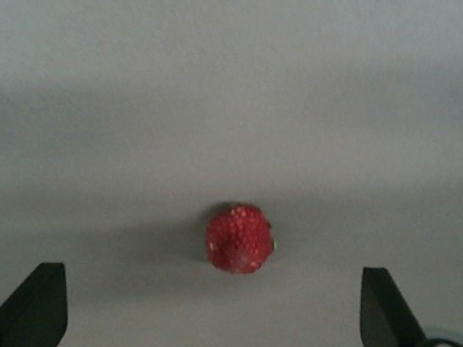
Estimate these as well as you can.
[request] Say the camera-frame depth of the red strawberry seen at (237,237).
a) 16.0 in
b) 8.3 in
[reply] b) 8.3 in
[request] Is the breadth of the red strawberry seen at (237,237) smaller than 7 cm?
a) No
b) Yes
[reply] b) Yes
